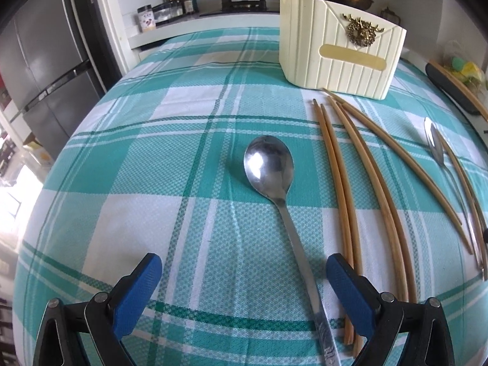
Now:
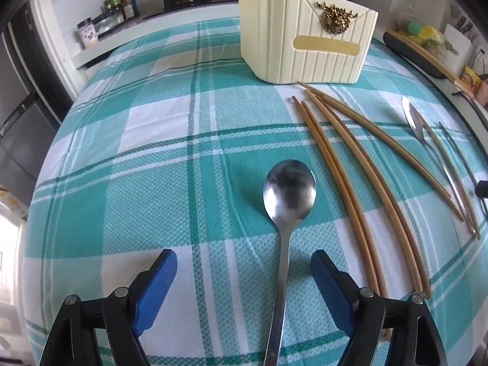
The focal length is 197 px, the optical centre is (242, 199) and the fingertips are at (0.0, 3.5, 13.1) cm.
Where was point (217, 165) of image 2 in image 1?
[226, 140]
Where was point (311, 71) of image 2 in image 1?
[337, 80]
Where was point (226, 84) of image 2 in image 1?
[256, 81]
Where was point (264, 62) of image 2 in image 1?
[293, 66]
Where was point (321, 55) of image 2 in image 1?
[347, 66]
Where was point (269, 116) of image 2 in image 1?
[286, 111]
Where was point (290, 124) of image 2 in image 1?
[304, 120]
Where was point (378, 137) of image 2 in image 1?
[391, 148]
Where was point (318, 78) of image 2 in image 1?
[343, 88]
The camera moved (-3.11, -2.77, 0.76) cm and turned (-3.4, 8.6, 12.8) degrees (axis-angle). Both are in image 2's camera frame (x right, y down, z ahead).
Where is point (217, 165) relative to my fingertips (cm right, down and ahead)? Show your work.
Same point in image 1: (226, 140)
Lens distortion: small
Corrected for the turn = (226, 140) rotated by (3.4, -8.6, -12.8) degrees = (180, 134)
Parallax in x = 180 - 217 = -37 px
Pixels from centre = 180 - 242 = -62 px
Depth = (focal length · move right - pixels from centre · move ahead) / parallax = (197 · (-3.11) - (-62) · 0.76) / (-37) = (-612.67 - (-47.12)) / (-37) = -565.55 / (-37) = 15.3 cm
Right of the camera = (x - centre x) · depth / focal length = (217 - 242) · 15.3 / 197 = -1.9 cm
Down from the camera = (y - centre y) · depth / focal length = (165 - 199) · 15.3 / 197 = -2.6 cm
Offset = (right, down, depth) - fingertips = (-1.9, -2.6, 15.3) - (0.0, 3.5, 13.1) = (-1.9, -6.1, 2.2) cm
Between the fingers? no
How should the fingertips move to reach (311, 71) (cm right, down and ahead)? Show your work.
Same point in image 1: (337, 80)
Lens distortion: noticeable, but triangulation still works here
Corrected for the turn = (337, 80) rotated by (3.4, -8.6, -12.8) degrees = (277, 55)
Parallax in x = 277 - 311 = -34 px
Pixels from centre = 277 - 242 = 35 px
Depth = (focal length · move right - pixels from centre · move ahead) / parallax = (197 · (-3.11) - 35 · 0.76) / (-34) = (-612.67 - 26.6) / (-34) = -639.27 / (-34) = 18.8 cm
Right of the camera ≈ 8.3 cm
Down from the camera ≈ -15.3 cm
Offset = (right, down, depth) - fingertips = (8.3, -15.3, 18.8) - (0.0, 3.5, 13.1) = (8.3, -18.8, 5.7) cm
Between the fingers? no
